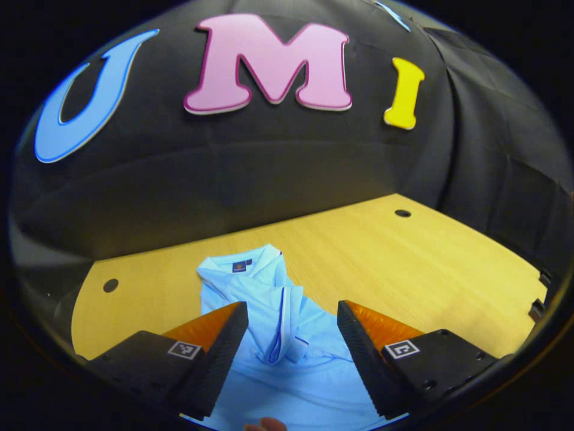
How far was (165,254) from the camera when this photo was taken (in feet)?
1.283

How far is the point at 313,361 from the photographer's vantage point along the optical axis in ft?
0.546

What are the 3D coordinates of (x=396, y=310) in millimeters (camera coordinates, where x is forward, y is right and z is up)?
(227, 169, -167)

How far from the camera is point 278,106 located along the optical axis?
12.36 inches

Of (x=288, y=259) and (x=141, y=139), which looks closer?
(x=141, y=139)

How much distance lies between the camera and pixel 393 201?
0.575m

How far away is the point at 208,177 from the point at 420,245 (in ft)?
1.607

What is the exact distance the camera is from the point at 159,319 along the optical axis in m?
0.224

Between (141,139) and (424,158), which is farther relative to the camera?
(424,158)

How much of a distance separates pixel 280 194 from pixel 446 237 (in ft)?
1.487

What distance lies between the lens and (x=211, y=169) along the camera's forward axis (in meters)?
0.338

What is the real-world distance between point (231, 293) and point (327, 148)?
1.282 ft

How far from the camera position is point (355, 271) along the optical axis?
0.323 m

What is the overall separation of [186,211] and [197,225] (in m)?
0.051

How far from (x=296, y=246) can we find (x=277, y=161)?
20.8 centimetres

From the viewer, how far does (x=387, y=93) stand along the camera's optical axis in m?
0.358

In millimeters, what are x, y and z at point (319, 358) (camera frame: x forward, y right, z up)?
(170, 39, -199)

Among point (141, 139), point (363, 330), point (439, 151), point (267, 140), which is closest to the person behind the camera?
point (363, 330)

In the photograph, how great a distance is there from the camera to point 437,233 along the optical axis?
1.285 ft

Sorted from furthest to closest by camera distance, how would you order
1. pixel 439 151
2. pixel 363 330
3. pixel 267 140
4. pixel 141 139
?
pixel 439 151 → pixel 267 140 → pixel 141 139 → pixel 363 330

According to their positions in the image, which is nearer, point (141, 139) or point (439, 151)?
point (141, 139)

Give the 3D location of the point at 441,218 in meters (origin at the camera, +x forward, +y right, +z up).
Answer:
(0.454, 0.481, -0.008)

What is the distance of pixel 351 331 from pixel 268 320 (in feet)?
0.560
